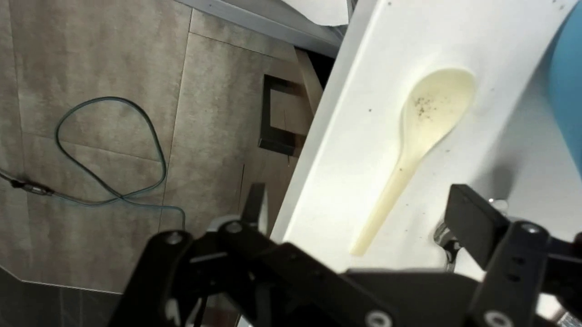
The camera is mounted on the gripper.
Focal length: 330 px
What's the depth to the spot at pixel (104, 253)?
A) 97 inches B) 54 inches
B

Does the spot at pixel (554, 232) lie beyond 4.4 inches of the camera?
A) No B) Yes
B

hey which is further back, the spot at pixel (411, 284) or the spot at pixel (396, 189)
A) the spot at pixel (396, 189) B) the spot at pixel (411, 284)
A

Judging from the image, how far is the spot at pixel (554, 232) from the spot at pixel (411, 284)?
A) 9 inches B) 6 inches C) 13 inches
A

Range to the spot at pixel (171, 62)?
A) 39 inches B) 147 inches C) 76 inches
A

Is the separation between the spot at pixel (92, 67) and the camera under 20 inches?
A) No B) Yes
A

